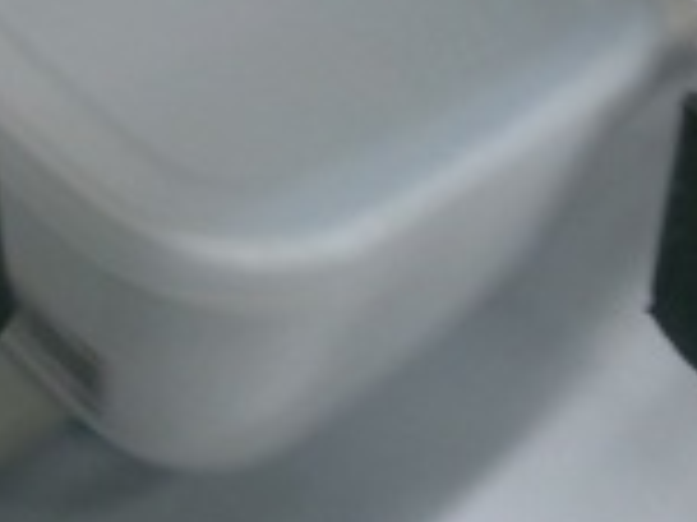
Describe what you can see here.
A blurry close-up shows a smooth grey object with rounded corners on a pale grey surface, with dark shapes at the left and right edges.

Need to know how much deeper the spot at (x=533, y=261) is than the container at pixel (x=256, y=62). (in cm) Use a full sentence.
Relative to the container at pixel (x=256, y=62), the spot at (x=533, y=261) is further back by 8.4 centimeters.

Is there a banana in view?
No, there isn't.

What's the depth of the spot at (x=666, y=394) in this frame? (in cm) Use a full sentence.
Seen from the camera, the spot at (x=666, y=394) lies at a depth of 23.2 centimeters.

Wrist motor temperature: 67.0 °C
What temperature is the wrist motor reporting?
The wrist motor is reporting 67.0 °C.

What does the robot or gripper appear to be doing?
It seems to be reaching for or handling a grey, rounded object.

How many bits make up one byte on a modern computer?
Eight bits.

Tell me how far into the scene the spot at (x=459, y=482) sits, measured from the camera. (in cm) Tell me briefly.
The spot at (x=459, y=482) sits 20.6 centimeters from the camera.

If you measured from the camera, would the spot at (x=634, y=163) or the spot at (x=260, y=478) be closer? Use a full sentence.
Comparing the spot at (x=634, y=163) with the spot at (x=260, y=478), the nearer to the camera is the spot at (x=260, y=478).

